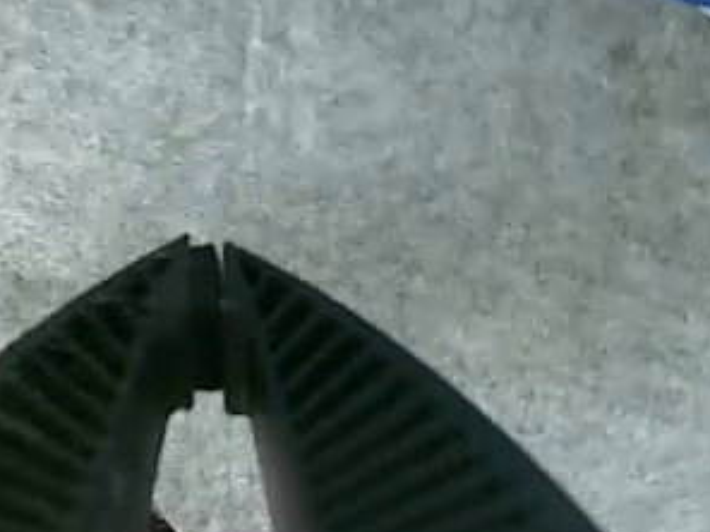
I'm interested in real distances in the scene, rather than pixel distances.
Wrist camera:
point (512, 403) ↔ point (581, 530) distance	0.176m.
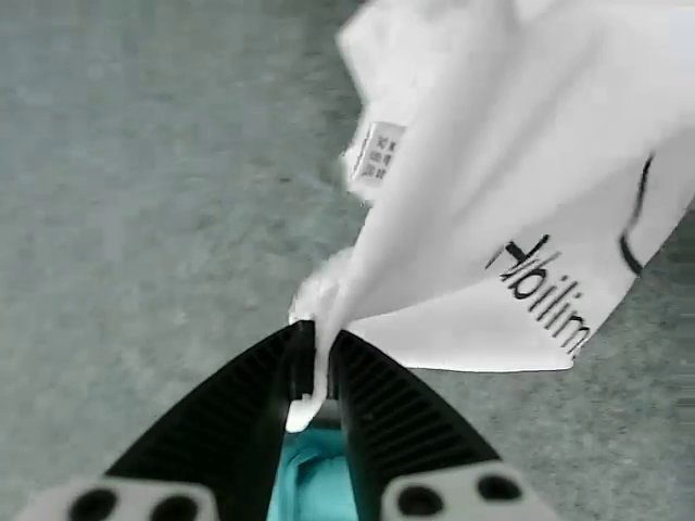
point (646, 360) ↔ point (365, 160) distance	0.150m.
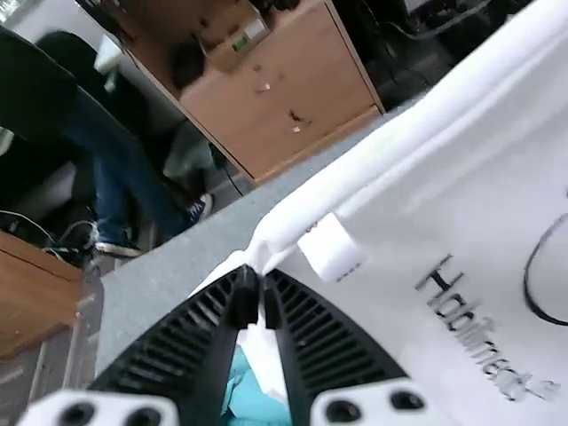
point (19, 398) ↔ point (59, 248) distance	0.779m.
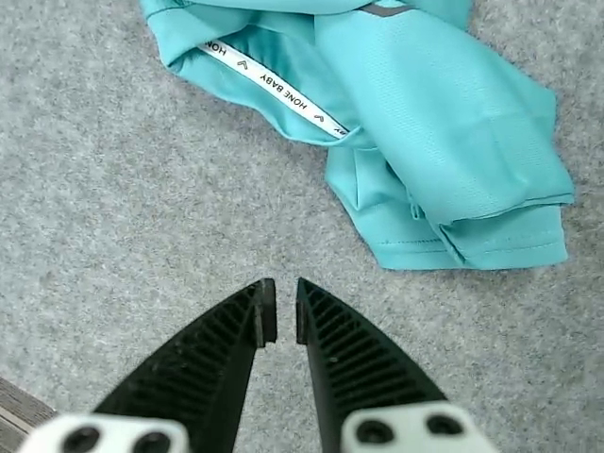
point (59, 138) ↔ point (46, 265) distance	0.080m.
